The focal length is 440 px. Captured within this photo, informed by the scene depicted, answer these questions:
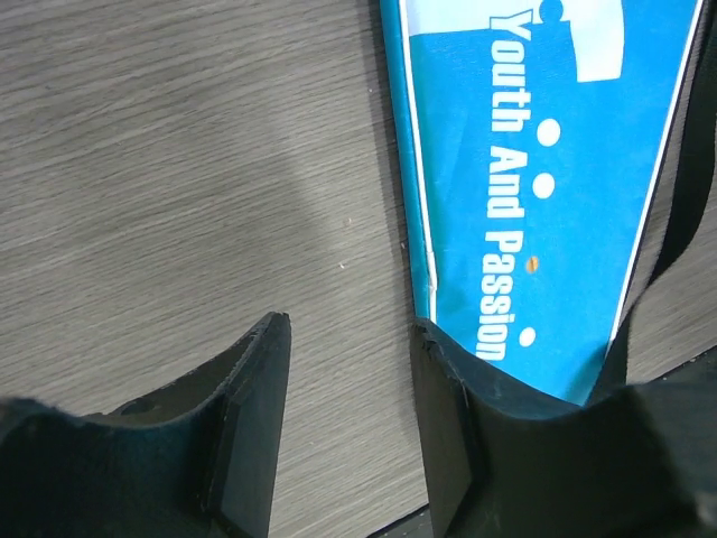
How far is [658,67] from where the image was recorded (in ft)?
0.691

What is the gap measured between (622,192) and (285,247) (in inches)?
6.80

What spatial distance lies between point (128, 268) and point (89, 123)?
61mm

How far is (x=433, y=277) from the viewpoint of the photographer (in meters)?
0.215

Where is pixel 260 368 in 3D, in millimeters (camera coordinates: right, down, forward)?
(-23, 22, 102)

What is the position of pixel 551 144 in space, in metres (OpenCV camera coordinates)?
(0.089, -0.059, 0.202)

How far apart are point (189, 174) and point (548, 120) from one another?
163 mm

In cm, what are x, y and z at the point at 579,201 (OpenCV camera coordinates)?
(10.8, -3.4, 21.4)

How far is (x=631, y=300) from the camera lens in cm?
29.9

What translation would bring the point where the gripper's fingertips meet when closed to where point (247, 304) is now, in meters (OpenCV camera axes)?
(-0.051, -0.002, 0.064)

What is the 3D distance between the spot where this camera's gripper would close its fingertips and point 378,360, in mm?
101

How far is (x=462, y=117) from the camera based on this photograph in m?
0.194

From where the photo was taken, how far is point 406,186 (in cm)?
20.9

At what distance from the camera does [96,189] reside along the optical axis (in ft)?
0.594

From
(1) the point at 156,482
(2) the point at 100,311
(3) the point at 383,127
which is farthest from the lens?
(3) the point at 383,127

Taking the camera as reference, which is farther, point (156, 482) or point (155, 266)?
point (155, 266)

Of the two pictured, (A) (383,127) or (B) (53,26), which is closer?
(B) (53,26)

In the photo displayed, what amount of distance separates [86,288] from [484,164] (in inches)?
7.23

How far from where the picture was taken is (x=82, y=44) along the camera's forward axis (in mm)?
168

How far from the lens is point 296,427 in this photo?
0.239m

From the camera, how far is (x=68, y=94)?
0.559ft

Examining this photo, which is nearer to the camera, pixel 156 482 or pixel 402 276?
pixel 156 482

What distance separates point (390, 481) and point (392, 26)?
248mm

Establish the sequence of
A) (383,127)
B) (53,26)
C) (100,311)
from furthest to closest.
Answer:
1. (383,127)
2. (100,311)
3. (53,26)

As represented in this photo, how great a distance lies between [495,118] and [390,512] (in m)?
0.238

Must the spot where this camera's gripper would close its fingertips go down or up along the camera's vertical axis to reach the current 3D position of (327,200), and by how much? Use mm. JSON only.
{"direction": "up", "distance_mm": 53}

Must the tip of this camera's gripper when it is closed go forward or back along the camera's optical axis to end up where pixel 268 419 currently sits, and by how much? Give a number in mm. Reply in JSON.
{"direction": "back", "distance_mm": 37}
